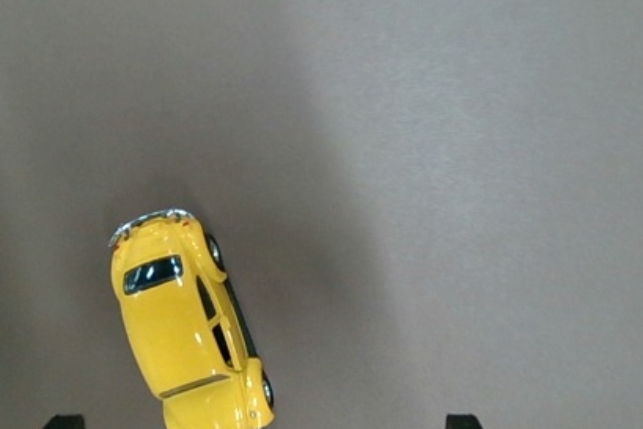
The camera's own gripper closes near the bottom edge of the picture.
**What's the distance from my viewpoint to the car at 191,329?
(a) 12.5 cm (b) 49.7 cm (c) 24.9 cm**
c

**Estimate how far the car at 191,329 sits to the left or right of the gripper tips.
(a) right 3.7 cm (b) left 3.7 cm**
b

